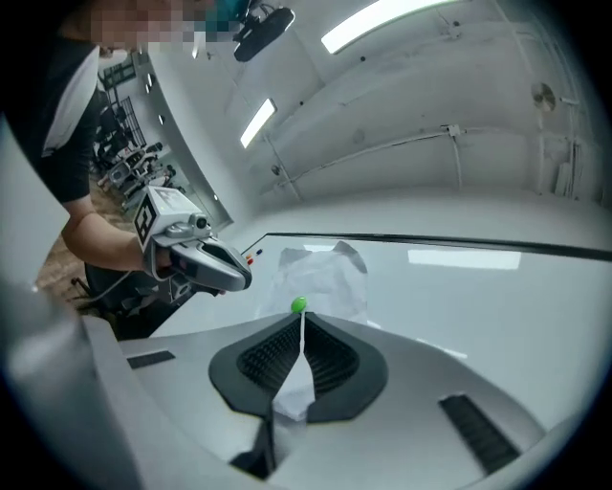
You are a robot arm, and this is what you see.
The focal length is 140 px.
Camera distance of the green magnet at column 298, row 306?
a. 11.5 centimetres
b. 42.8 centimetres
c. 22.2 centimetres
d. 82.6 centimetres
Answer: c
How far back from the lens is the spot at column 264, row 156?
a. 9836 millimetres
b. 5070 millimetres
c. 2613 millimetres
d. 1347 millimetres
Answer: c
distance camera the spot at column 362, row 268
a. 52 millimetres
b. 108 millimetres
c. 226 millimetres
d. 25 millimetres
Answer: c
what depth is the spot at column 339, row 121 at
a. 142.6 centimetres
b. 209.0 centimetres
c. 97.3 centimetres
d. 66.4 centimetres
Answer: a
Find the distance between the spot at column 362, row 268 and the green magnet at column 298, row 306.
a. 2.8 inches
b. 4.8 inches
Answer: b
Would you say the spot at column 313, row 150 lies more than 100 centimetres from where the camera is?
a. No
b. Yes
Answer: b
